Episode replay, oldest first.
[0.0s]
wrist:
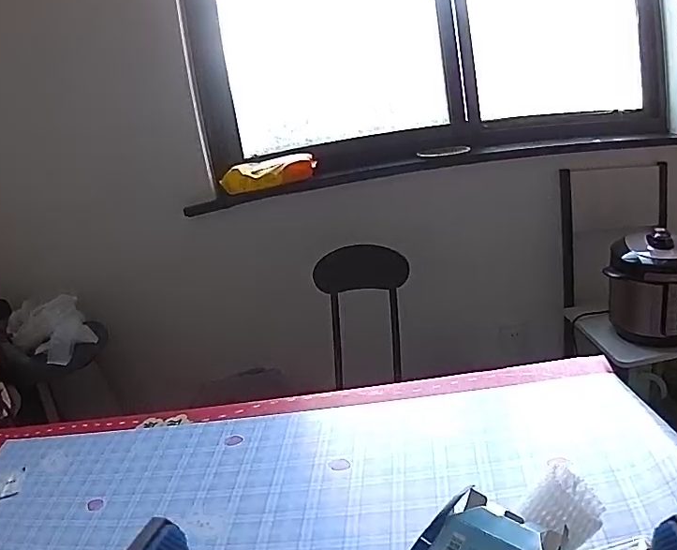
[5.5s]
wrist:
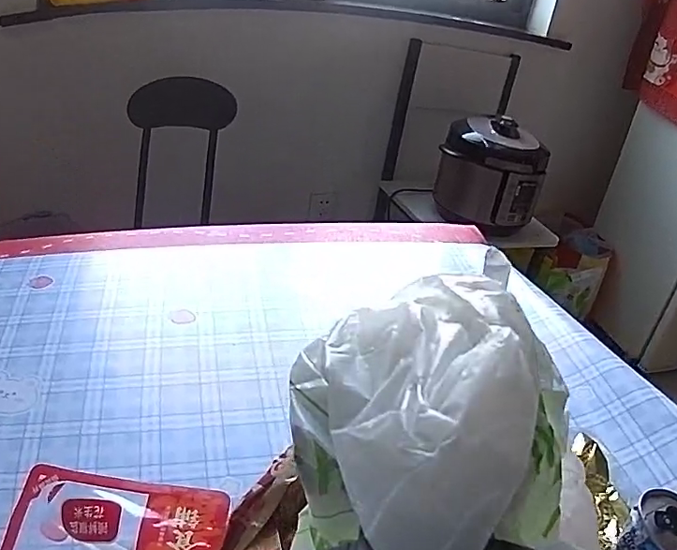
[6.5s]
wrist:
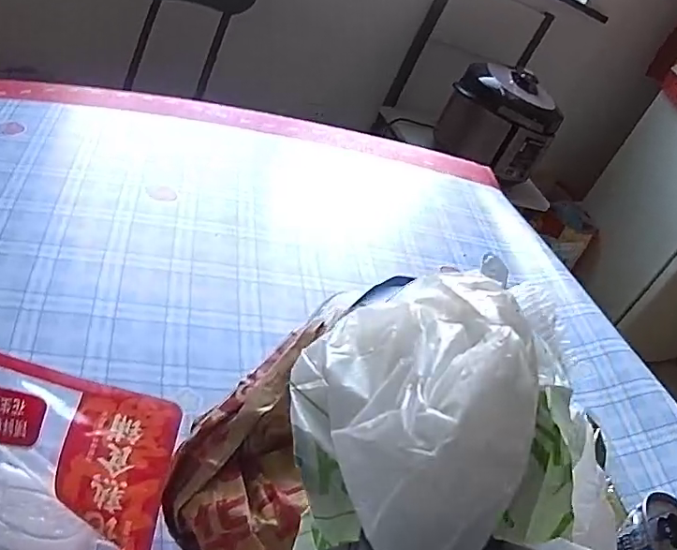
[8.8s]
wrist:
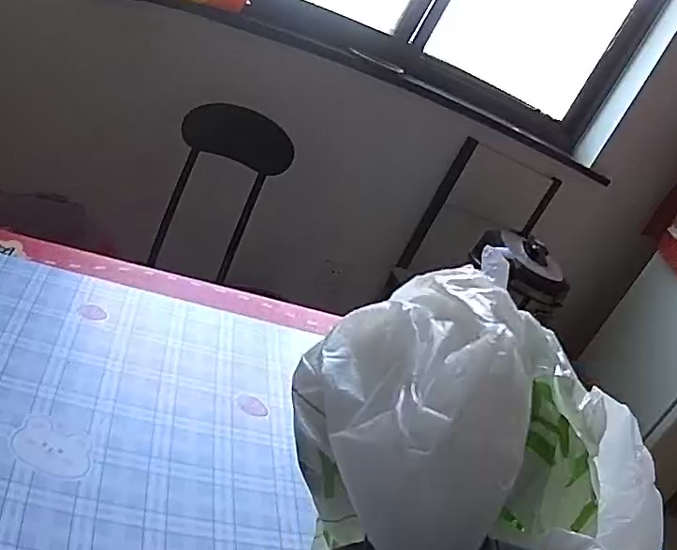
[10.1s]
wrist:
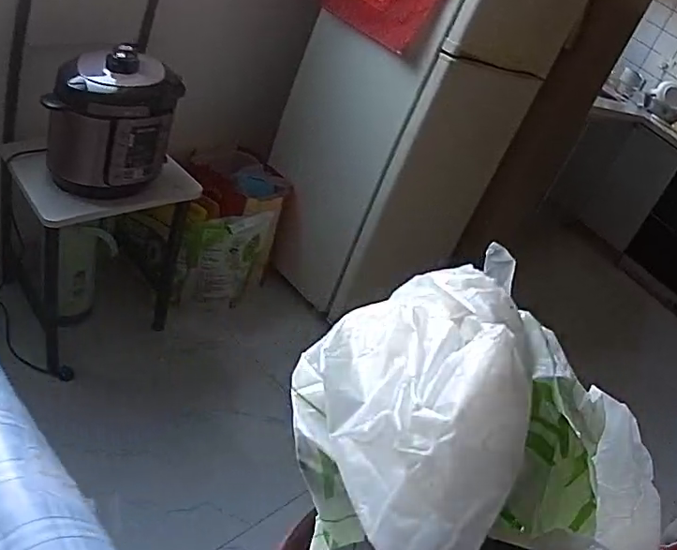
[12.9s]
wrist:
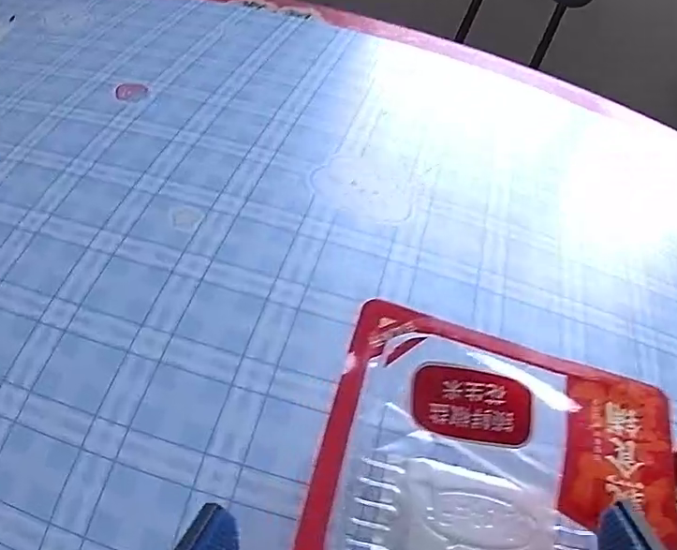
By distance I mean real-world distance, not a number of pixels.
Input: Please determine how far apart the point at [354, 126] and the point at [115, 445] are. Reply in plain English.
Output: My estimate is 0.27 m.
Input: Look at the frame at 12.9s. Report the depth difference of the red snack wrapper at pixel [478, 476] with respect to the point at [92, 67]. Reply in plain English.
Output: Roughly -0.22 m.
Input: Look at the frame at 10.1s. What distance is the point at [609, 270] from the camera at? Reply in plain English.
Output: 2.80 m or so.
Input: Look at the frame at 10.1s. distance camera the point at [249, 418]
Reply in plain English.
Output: The depth is 1.34 m.
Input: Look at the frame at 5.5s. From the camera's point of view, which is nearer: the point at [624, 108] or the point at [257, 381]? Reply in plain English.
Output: Closer: the point at [257, 381]
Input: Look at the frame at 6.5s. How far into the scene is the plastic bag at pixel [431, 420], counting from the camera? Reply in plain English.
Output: Approximately 0.09 m.
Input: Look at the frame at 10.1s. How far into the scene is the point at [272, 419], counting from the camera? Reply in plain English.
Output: Looks like 1.36 m.
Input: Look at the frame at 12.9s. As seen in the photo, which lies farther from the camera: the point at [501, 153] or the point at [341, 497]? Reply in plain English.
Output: The point at [501, 153] is the more distant one.
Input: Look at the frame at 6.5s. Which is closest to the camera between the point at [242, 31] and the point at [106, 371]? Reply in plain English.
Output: The point at [106, 371], it seems.
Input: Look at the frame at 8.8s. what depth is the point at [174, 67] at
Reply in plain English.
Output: Its depth is about 1.19 m.
